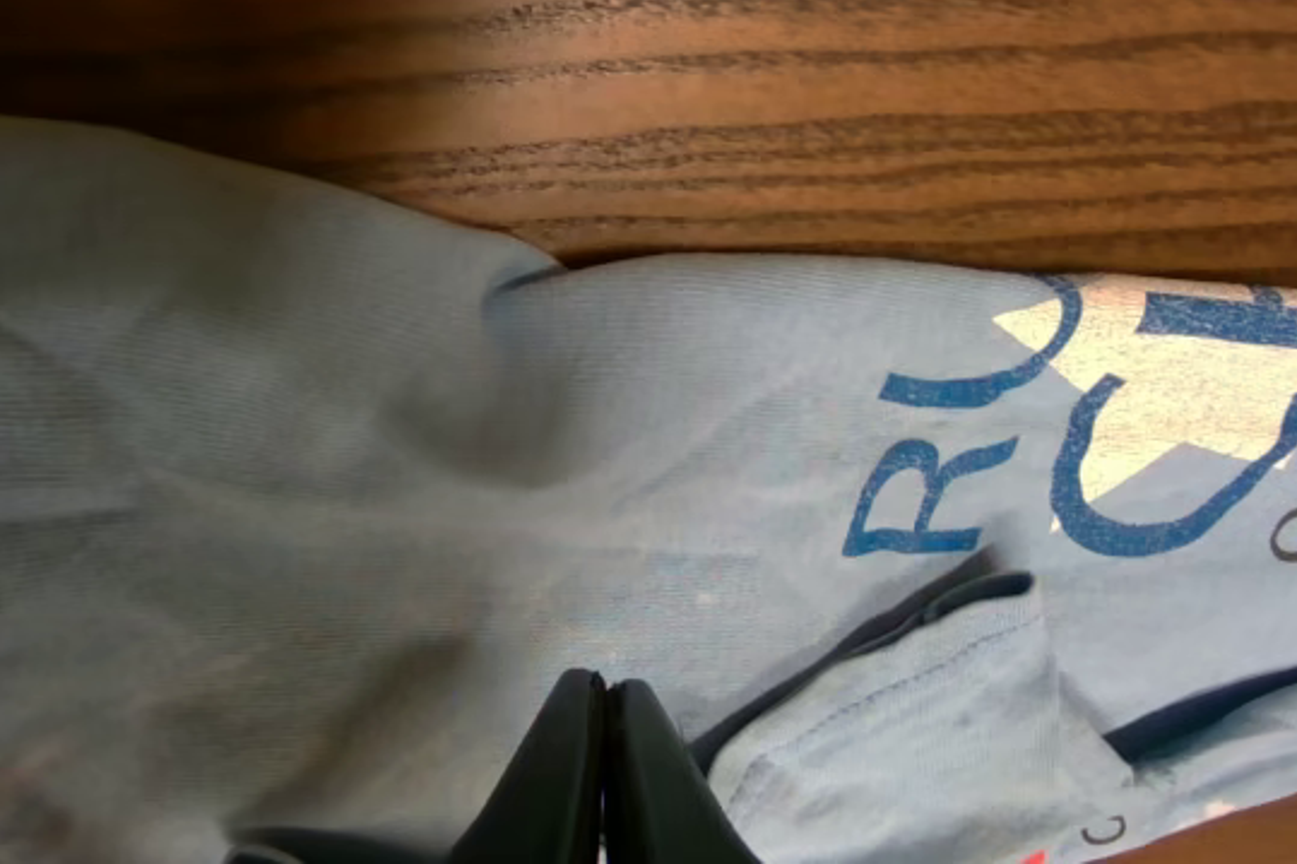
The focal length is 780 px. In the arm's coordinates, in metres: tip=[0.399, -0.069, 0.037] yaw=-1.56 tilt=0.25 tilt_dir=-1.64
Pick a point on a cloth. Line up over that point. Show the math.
Cloth: at (304, 468)
Going straight down, the gripper lands at: (540, 522)
Gap right in the image ~ -0.036 m
Gap up in the image ~ 0.015 m
Image right, in the arm's axes = (cos(yaw), sin(yaw)) = (cos(-1.56), sin(-1.56)) = (0.011, -1.000)
Image up, in the arm's axes = (-sin(yaw), cos(yaw)) = (1.000, 0.011)
Move = gap right * image right + gap up * image up = -0.036 * (0.011, -1.000) + 0.015 * (1.000, 0.011) = (0.015, 0.036) m
Goal = tip + move = (0.399, -0.069) + (0.015, 0.036) = (0.414, -0.033) m
Length of the move = sqrt(0.015**2 + 0.036**2) = 0.039 m
Lined up before the move (within 0.02 m)? 0.039 >= 0.02, so no
